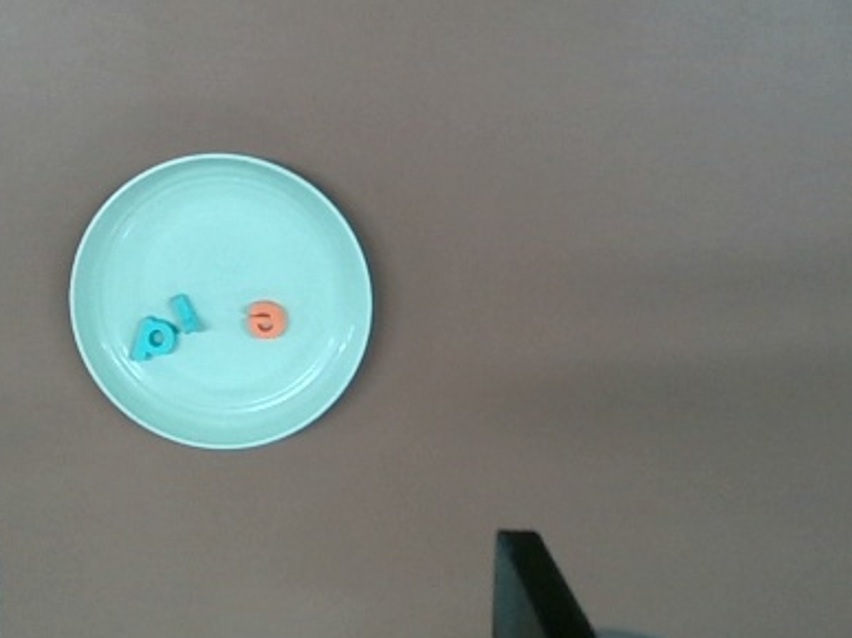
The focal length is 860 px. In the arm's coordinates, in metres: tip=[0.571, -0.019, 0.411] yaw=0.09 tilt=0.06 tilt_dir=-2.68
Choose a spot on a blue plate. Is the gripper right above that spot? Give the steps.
Blue plate: at (232, 234)
Going straight down, the gripper lands at: (318, 245)
Gap right in the image ≈ -0.057 m
Gap up in the image ≈ 0.008 m
Image right, in the arm's axes = (cos(yaw), sin(yaw)) = (cos(0.09), sin(0.09)) = (0.996, 0.090)
Image up, in the arm's axes = (-sin(yaw), cos(yaw)) = (-0.090, 0.996)
Move = gap right × image right + gap up × image up = -0.057 × (0.996, 0.090) + 0.008 × (-0.090, 0.996) = (-0.057, 0.003) m
New position = tip + move = (0.571, -0.019) + (-0.057, 0.003) = (0.514, -0.016) m
Distance to move = √((-0.057)² + 0.003²) = 0.057 m
Lined up (within 0.02 m)? 0.057 ≥ 0.02, so no
